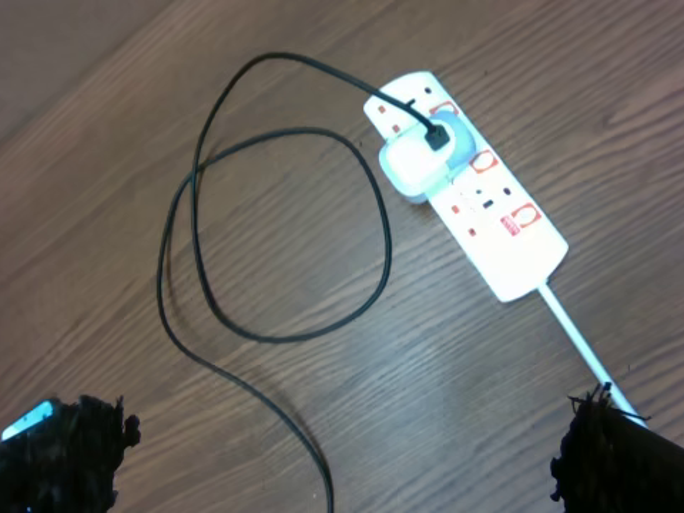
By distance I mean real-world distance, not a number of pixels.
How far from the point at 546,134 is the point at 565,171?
35 mm

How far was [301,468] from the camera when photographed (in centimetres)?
39.5

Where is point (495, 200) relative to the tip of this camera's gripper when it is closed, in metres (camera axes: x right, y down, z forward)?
(0.117, -0.078, 0.259)

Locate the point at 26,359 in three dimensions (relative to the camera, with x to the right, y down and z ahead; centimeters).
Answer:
(-33.9, 11.1, 49.7)

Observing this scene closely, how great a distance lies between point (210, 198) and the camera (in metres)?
0.461

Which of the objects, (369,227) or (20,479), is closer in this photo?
(20,479)

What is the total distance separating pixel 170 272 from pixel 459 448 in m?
0.311

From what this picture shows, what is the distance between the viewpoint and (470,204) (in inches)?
14.14

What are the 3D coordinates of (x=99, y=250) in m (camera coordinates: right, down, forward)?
(-0.257, -0.007, 0.491)

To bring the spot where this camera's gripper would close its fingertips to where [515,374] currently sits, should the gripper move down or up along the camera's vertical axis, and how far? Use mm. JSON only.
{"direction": "down", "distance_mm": 57}

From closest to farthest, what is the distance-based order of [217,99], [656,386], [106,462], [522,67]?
[106,462] → [656,386] → [522,67] → [217,99]

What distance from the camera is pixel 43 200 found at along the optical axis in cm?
52.4

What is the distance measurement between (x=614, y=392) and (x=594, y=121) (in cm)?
21.0

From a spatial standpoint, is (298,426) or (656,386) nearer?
(656,386)

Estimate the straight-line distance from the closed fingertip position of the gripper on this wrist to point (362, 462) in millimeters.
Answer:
316

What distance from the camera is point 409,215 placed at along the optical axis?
0.399m

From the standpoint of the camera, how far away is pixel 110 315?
475mm

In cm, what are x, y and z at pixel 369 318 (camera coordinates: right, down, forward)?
(2.4, 5.3, 39.6)

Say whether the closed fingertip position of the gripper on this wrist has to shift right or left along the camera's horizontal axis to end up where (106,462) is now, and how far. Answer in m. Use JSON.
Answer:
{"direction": "left", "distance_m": 0.047}

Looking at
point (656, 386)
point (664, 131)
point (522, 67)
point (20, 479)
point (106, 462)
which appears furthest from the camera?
point (522, 67)

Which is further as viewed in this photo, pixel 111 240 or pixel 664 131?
pixel 111 240

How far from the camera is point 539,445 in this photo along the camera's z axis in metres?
0.344

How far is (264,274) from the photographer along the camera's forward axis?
16.98 inches

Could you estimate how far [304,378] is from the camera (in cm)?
40.6

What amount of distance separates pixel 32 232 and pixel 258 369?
320 mm

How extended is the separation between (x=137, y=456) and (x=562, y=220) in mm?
437

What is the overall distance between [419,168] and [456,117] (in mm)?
47
